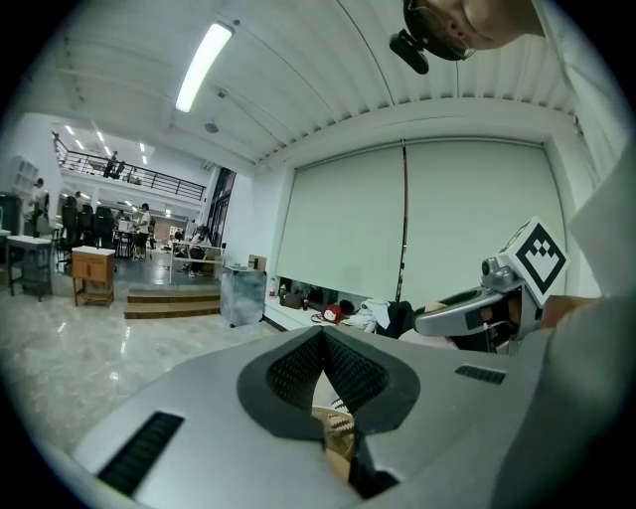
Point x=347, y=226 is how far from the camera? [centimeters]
173.6 centimeters.
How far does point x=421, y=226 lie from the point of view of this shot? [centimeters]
127.5 centimeters.
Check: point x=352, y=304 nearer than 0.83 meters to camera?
No.
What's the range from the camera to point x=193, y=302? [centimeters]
188.3 centimeters.
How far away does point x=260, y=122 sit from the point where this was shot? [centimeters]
164.3 centimeters.
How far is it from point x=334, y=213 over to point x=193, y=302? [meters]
2.517 meters.
